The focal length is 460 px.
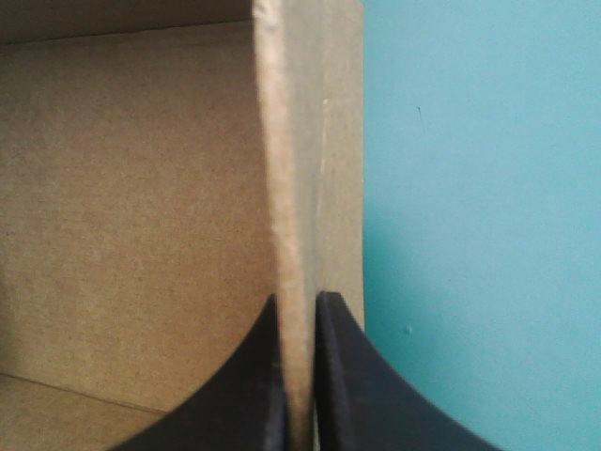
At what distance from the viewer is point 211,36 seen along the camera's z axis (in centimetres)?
16.3

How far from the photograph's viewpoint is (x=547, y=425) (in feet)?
1.00

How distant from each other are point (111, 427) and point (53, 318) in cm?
5.1

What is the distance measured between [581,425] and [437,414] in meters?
0.30

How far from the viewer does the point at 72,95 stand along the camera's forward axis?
17.8cm

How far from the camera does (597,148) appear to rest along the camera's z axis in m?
0.33

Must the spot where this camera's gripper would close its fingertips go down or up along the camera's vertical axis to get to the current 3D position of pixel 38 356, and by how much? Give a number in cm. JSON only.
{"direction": "down", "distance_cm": 3.4}

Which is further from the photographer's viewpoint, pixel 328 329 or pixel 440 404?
pixel 440 404

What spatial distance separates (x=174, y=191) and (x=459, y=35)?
29.2cm

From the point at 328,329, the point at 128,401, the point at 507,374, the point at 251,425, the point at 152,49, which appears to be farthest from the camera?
the point at 507,374

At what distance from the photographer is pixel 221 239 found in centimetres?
17.7

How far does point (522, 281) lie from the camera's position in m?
0.33

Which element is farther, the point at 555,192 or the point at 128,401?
the point at 555,192

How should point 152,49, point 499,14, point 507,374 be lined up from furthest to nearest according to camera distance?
point 499,14 → point 507,374 → point 152,49

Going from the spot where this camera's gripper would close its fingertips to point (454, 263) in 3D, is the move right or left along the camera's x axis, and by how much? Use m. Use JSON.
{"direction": "right", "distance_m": 0.111}

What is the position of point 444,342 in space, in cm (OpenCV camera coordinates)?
(10.2, 9.8, 32.8)

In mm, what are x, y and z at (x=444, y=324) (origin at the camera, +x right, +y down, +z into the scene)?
(103, 86, 331)

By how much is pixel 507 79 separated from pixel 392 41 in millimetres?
94

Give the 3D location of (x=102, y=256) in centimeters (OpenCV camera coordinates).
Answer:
(-7.9, 2.1, 18.8)

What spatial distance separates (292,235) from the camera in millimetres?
77

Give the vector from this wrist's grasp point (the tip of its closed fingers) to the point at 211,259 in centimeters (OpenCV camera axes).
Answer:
(-3.5, -1.1, 5.7)

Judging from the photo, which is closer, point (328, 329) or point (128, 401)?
point (328, 329)

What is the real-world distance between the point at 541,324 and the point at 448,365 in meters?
0.07

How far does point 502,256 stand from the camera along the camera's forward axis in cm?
33.3

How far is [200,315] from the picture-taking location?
184mm

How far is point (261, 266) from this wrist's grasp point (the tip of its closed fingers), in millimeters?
56

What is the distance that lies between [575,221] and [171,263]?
11.13 inches
